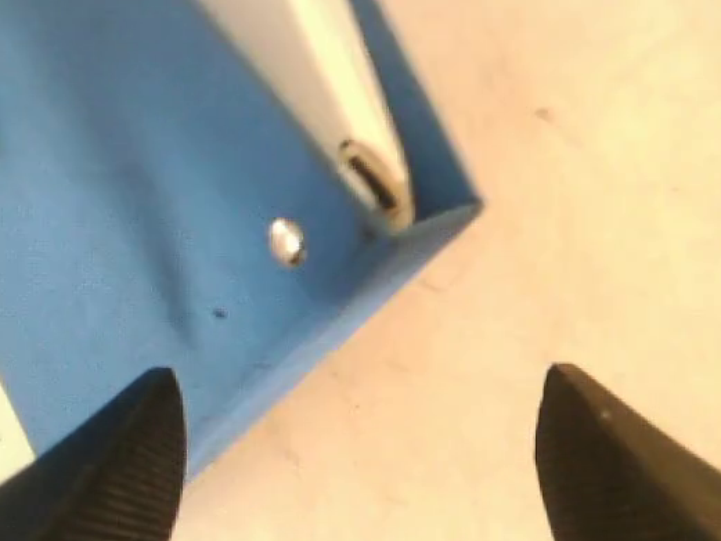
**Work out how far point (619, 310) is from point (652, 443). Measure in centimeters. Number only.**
6.5

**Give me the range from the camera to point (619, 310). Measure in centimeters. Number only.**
15.2

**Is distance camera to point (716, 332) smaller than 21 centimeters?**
Yes

